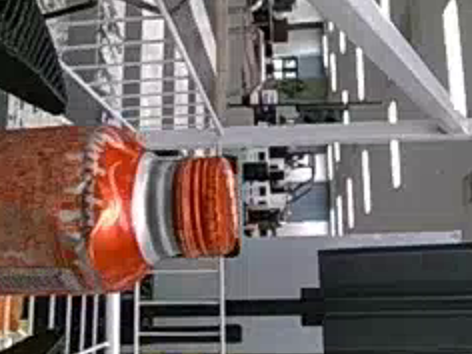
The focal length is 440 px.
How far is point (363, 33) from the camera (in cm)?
20.7
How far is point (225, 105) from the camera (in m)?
6.452
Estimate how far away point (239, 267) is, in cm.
208.2
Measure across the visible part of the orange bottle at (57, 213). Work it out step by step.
Actual size ≈ 5.8 cm
Endpoints: (57, 129), (57, 293)
Size in the image = 293 − 129 = 164 px
